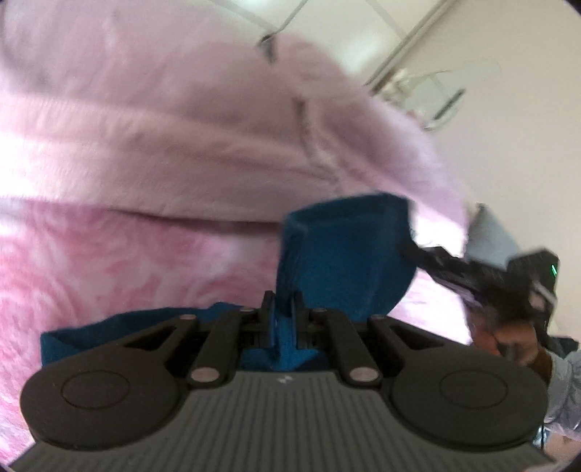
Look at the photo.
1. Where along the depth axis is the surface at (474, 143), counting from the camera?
123.7 cm
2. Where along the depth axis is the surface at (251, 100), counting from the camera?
26.7 cm
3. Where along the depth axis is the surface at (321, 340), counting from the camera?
9.7 cm
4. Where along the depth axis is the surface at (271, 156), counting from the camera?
27.0 cm
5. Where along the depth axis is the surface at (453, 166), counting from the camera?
132.5 cm
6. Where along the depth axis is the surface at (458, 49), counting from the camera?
127.9 cm
